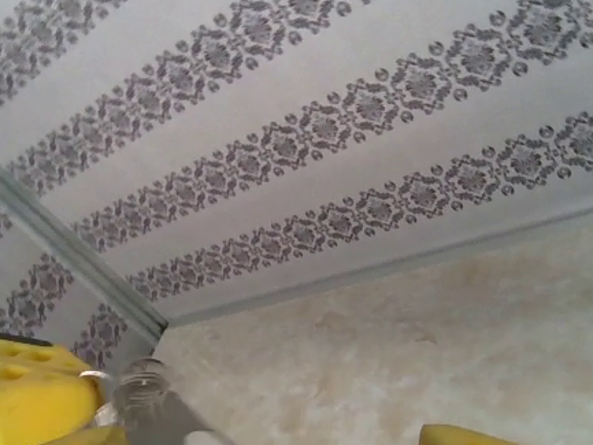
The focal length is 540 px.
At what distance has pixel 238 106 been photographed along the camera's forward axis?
0.65m

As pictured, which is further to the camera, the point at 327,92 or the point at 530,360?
the point at 327,92

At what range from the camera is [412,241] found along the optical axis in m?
0.71

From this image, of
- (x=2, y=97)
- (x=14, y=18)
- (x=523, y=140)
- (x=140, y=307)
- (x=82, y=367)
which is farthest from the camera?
(x=140, y=307)

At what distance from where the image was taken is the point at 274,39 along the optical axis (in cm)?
58.1

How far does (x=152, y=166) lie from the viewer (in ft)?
2.45

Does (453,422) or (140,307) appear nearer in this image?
(453,422)

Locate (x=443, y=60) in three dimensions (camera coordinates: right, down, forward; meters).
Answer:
(0.145, -0.161, 0.551)

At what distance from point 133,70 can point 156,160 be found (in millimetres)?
132

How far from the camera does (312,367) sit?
0.66m

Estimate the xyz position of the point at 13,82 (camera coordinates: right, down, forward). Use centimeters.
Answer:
(-37.8, -18.6, 70.4)

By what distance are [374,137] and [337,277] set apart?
234mm

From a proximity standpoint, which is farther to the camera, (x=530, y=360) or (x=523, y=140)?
(x=523, y=140)

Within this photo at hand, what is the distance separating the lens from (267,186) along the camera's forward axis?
71.9 centimetres

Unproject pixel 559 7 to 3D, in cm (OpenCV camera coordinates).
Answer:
(23.2, -19.0, 49.4)

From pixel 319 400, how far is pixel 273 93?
14.00 inches

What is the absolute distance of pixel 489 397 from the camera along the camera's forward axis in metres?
0.49

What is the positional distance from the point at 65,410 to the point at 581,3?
517 millimetres

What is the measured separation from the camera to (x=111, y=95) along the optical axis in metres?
0.68

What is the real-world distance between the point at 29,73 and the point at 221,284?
41.7 centimetres

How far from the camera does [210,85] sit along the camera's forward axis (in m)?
0.64

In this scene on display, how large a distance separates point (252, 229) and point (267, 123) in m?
0.18

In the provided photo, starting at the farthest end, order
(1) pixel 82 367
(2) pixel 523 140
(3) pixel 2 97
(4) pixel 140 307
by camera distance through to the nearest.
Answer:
1. (4) pixel 140 307
2. (3) pixel 2 97
3. (2) pixel 523 140
4. (1) pixel 82 367
